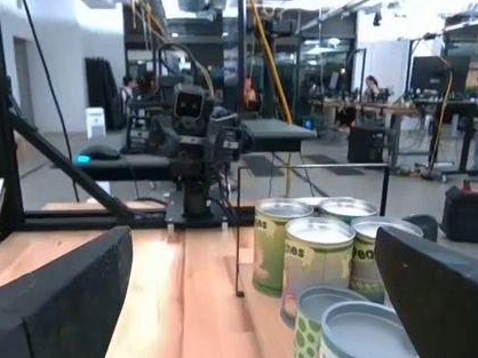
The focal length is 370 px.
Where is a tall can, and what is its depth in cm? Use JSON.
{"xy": [345, 208], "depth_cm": 43.0}
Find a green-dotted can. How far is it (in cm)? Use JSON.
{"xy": [320, 297], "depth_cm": 32.4}
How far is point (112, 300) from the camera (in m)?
0.090
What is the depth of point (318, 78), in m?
5.026
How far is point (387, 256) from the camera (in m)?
0.101
